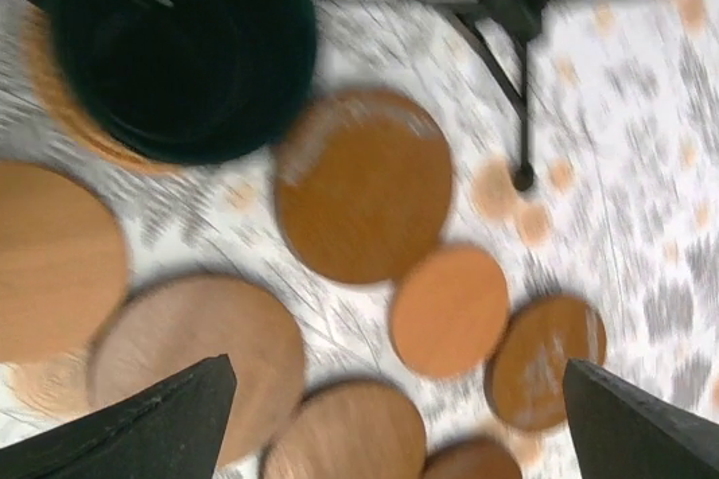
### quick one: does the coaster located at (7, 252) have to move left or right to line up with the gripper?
Right.

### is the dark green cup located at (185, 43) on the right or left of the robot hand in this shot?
Left.

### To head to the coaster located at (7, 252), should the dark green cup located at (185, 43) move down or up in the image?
Down.

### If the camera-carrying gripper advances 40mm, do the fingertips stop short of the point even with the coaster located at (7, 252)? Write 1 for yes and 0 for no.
1

